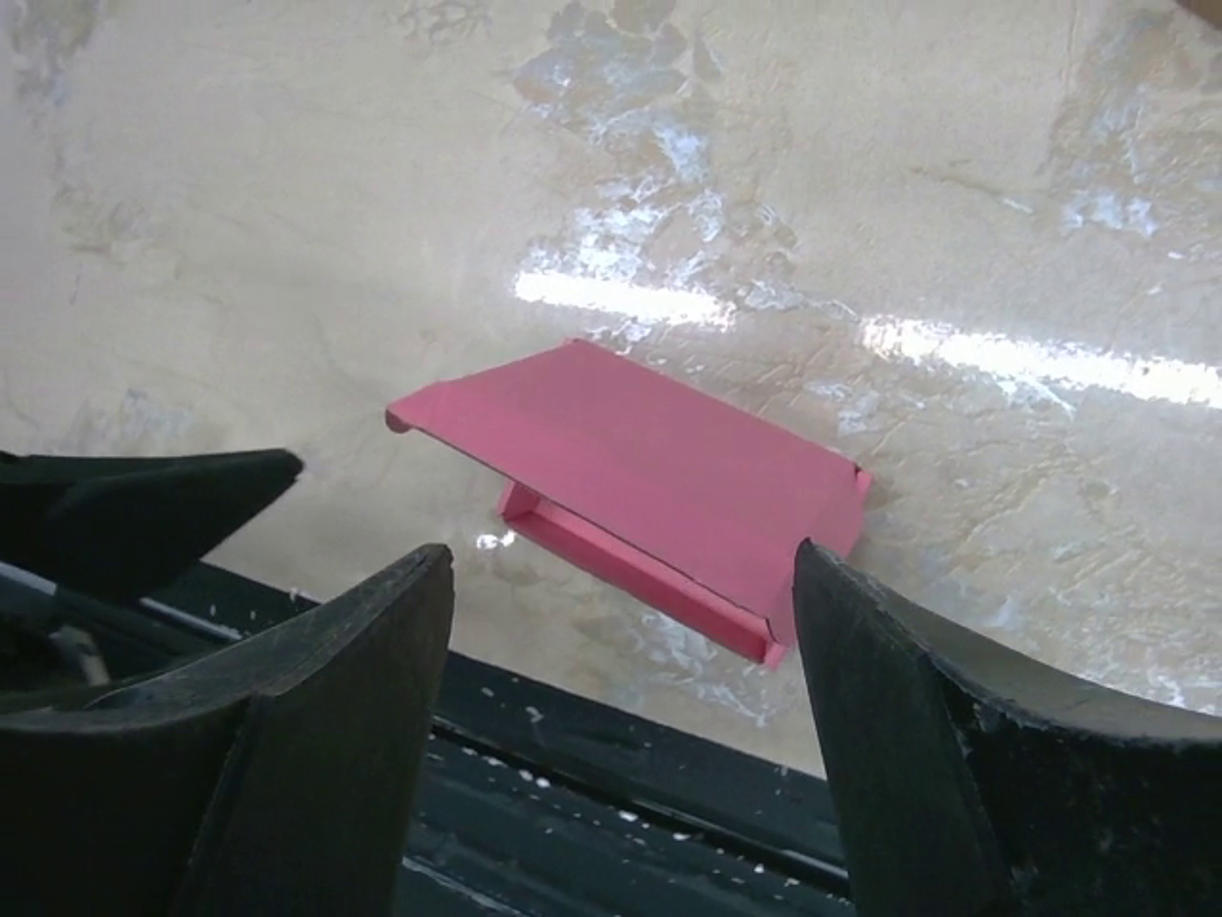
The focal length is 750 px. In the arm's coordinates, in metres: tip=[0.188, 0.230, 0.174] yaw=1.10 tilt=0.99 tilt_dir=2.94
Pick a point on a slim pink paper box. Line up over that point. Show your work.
Slim pink paper box: pixel (655, 486)
Spot straight below the gripper: (690, 550)
Offset right in the picture ≈ -0.015 m
Offset up in the picture ≈ 0.017 m
Picture right, in the arm's axes = (cos(yaw), sin(yaw)) = (cos(1.10), sin(1.10)) = (0.454, 0.891)
Picture up, in the arm's axes = (-sin(yaw), cos(yaw)) = (-0.891, 0.454)
Move = offset right * picture right + offset up * picture up = -0.015 * (0.454, 0.891) + 0.017 * (-0.891, 0.454) = (-0.022, -0.006) m
New position = tip + move = (0.188, 0.230) + (-0.022, -0.006) = (0.166, 0.224) m
Distance to move = sqrt((-0.022)^2 + (-0.006)^2) = 0.023 m
Lined up before moving (within 0.02 m)? 0.023 >= 0.02, so no
